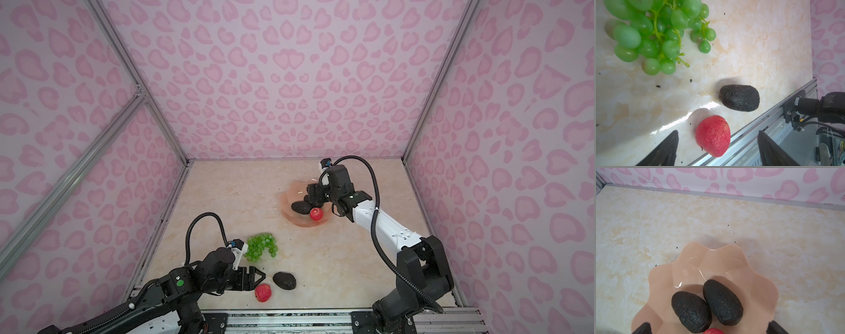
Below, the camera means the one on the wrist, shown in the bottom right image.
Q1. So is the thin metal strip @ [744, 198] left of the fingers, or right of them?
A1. right

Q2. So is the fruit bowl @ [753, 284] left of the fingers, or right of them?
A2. right

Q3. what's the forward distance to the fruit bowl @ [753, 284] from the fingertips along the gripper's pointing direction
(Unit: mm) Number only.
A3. 128

